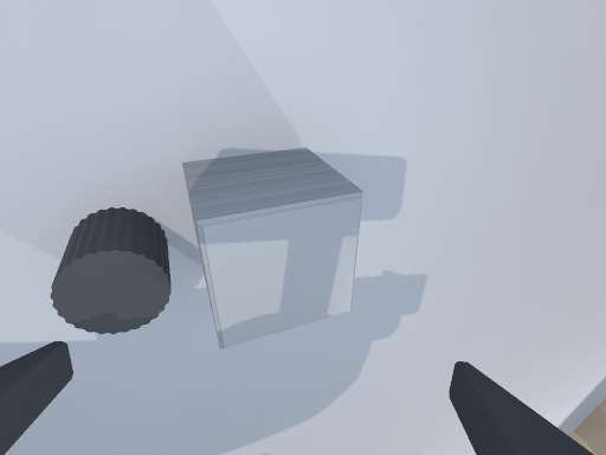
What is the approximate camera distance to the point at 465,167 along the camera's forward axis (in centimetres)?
16.2

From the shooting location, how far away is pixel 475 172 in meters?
0.166

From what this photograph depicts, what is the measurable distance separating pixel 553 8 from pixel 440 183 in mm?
80

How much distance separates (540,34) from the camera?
0.141 m

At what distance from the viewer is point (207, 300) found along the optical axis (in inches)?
5.65

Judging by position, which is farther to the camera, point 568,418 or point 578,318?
point 568,418

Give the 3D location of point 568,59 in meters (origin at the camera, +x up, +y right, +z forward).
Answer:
(0.076, 0.121, 0.153)

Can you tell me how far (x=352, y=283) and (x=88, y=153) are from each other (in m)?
0.090

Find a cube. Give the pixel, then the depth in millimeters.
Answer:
(274,239), 87 millimeters

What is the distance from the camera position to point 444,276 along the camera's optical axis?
0.199 m

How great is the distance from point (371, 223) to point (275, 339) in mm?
76

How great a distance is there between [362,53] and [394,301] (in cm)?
13.2

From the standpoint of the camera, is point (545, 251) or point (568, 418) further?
point (568, 418)

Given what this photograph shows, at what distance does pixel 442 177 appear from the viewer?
0.159 meters

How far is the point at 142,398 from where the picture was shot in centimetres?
15.7

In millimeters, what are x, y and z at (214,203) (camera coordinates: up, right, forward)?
(6, -22, 85)

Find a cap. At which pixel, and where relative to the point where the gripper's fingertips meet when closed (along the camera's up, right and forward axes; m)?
(113, 273), offset (0.021, -0.042, 0.013)

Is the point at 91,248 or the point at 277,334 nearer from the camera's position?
the point at 91,248

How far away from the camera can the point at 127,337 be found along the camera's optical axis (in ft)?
0.451
